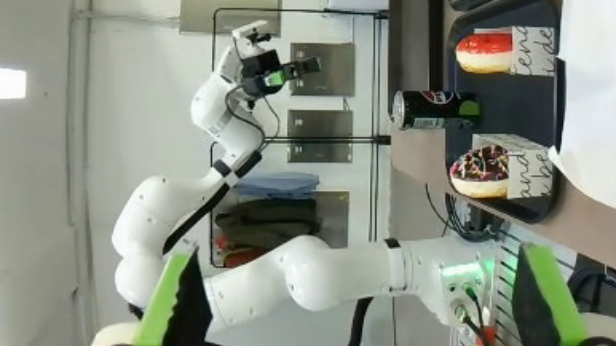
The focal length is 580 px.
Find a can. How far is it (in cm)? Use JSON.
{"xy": [414, 109], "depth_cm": 78.4}
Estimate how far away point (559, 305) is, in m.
0.105
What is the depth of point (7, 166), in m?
3.053
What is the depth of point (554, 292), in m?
0.109
